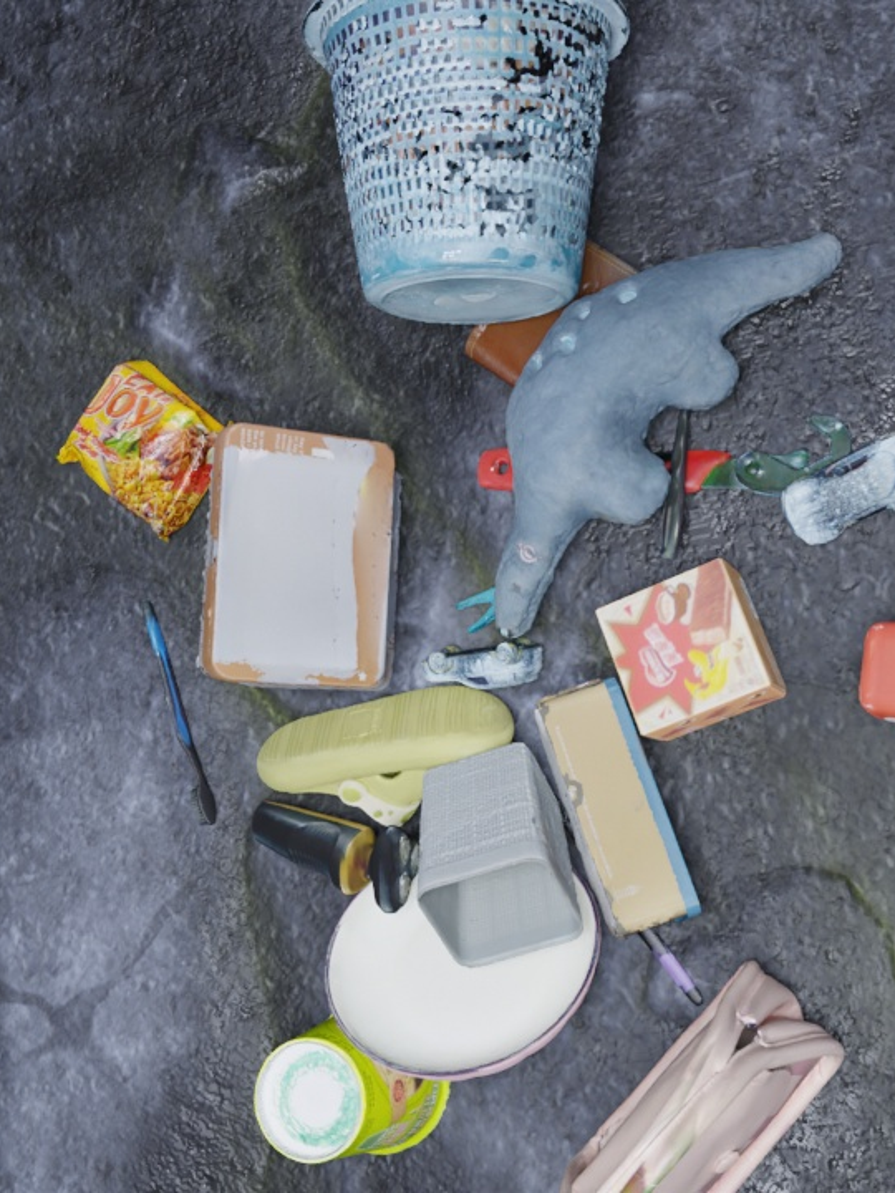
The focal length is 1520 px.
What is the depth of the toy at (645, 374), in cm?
105.7
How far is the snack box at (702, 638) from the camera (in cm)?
103.7
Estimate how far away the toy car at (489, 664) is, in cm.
110.3
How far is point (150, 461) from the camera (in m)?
1.194
